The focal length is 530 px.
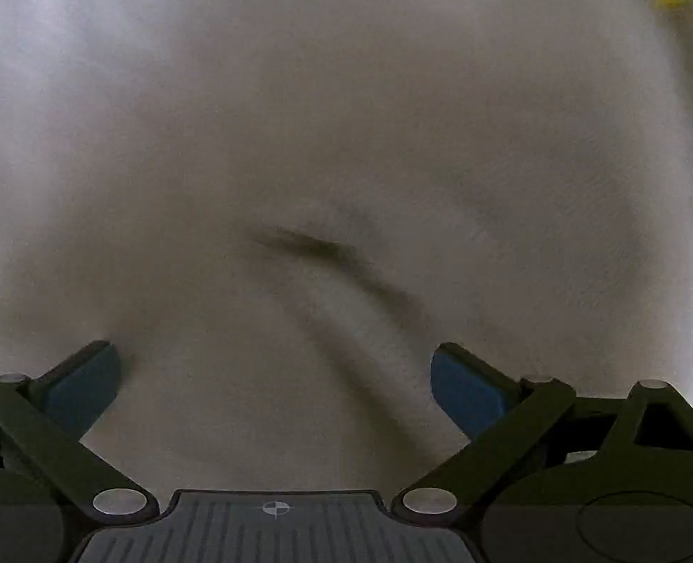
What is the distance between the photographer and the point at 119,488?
62 mm

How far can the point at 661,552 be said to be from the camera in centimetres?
5.0

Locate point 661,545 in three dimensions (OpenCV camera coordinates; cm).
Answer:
(4.0, 3.3, 5.0)

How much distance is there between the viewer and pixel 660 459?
6.5cm

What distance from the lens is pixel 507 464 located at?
0.234ft

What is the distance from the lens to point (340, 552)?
2.15 inches

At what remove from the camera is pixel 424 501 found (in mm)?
64

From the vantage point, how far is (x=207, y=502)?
61 mm

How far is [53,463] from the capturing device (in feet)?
0.21

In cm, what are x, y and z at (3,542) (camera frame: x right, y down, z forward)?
(-3.7, 3.2, 4.5)

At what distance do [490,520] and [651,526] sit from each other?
2.2 centimetres

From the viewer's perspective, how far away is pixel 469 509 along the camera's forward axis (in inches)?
2.45

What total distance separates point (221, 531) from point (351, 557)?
0.02 metres

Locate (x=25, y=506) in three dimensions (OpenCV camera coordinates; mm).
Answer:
(-38, 30, 52)

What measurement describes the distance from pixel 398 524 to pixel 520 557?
0.02 meters
